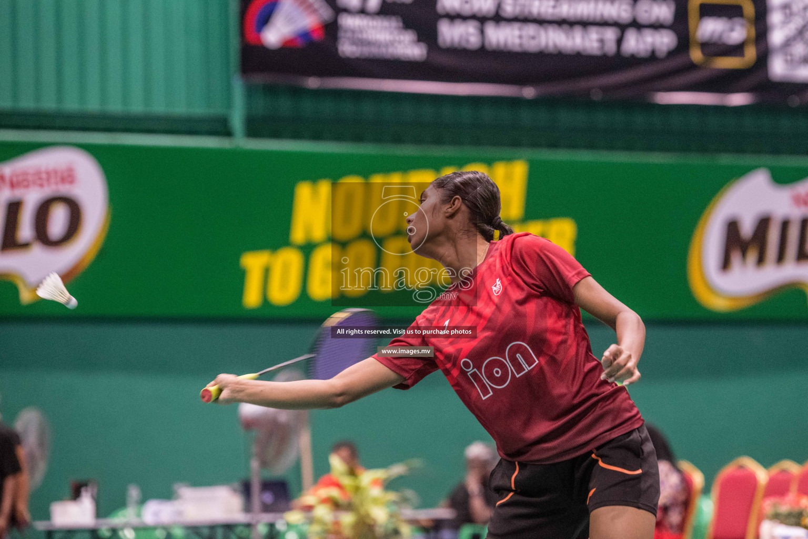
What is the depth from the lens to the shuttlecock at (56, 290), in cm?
555.1
